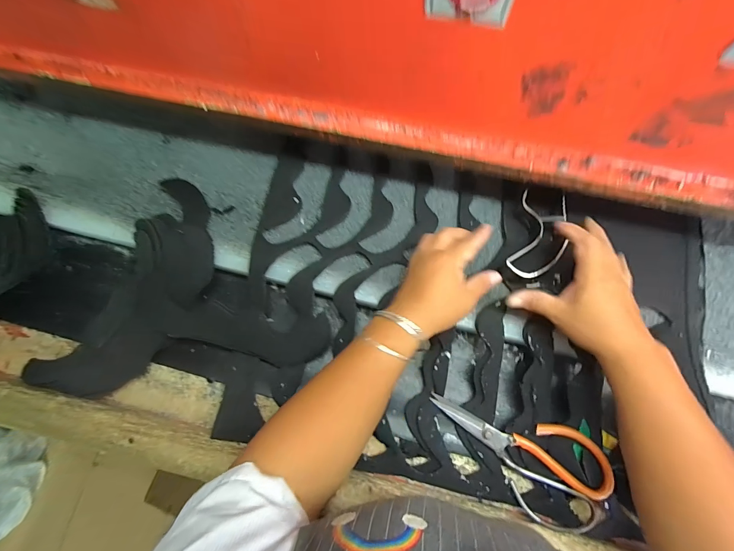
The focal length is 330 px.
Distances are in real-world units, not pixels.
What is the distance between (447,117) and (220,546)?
0.419 metres

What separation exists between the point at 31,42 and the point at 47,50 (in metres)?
0.016

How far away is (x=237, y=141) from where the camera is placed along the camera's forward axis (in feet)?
1.547

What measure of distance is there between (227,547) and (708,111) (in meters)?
0.490

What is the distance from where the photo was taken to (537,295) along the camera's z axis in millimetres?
363

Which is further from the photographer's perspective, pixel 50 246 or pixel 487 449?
pixel 50 246

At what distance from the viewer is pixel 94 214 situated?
0.450 m

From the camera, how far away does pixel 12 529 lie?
110.0 centimetres

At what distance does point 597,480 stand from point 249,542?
34.8 centimetres

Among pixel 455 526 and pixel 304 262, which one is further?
pixel 304 262

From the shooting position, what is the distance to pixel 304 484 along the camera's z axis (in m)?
0.283

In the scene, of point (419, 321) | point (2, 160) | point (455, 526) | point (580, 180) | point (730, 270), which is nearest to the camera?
point (455, 526)

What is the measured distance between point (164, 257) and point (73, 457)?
124.9 cm

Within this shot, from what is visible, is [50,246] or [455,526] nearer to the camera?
[455,526]

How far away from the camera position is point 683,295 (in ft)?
1.315

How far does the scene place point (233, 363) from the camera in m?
0.419

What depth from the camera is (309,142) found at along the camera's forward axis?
1.492 ft

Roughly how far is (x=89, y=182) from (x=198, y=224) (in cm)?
20.1

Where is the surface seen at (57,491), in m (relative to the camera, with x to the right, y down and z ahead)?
(-1.062, 0.740, 1.131)

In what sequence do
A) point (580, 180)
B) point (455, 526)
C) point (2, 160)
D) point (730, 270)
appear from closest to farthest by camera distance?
point (455, 526), point (580, 180), point (730, 270), point (2, 160)

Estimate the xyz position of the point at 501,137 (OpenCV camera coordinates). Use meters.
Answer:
(0.145, -0.149, 0.358)

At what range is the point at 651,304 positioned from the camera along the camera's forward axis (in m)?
0.406

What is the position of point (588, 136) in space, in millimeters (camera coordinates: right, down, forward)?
(221, -138, 330)
